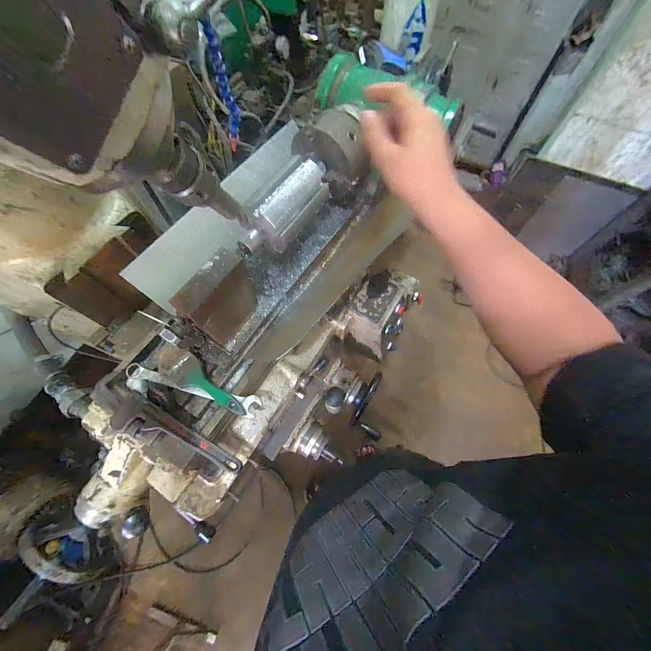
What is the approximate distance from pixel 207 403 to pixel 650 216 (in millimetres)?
2684

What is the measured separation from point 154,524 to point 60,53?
6.048 feet

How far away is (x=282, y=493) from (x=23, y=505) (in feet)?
3.338

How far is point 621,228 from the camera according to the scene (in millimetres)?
2015

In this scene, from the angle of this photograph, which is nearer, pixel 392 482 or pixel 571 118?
pixel 392 482

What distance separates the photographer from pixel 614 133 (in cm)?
185.7

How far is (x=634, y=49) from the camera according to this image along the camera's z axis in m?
1.567

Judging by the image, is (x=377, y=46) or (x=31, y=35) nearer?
(x=31, y=35)

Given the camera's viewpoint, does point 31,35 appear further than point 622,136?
No

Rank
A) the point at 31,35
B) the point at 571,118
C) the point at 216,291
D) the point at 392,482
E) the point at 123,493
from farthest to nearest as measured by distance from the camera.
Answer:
the point at 571,118, the point at 123,493, the point at 216,291, the point at 392,482, the point at 31,35

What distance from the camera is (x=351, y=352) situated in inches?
64.58

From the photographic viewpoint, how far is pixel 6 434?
4.699 ft

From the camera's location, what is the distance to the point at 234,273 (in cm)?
52.1

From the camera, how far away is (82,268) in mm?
676

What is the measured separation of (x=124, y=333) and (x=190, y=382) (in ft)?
1.325

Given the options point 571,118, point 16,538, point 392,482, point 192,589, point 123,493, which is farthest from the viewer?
point 571,118

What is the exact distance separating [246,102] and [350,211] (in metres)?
0.904

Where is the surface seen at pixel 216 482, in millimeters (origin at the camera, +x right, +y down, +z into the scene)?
(-226, 322, 583)

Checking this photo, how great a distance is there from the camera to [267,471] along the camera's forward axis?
4.756ft

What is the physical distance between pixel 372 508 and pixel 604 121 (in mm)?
2690

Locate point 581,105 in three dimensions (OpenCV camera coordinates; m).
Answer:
(1.617, -1.392, 1.807)

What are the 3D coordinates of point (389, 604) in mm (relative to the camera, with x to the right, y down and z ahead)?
(55, 241, 244)

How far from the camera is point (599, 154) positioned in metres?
1.945
